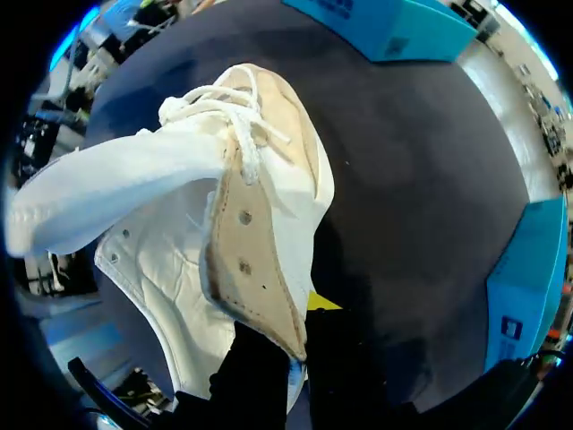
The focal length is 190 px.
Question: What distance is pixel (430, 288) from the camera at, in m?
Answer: 0.188

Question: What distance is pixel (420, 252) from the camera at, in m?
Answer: 0.191

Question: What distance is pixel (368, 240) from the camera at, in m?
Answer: 0.193

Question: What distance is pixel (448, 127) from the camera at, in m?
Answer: 0.201

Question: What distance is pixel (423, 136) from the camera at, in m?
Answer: 0.200

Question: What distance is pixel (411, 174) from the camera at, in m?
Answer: 0.197

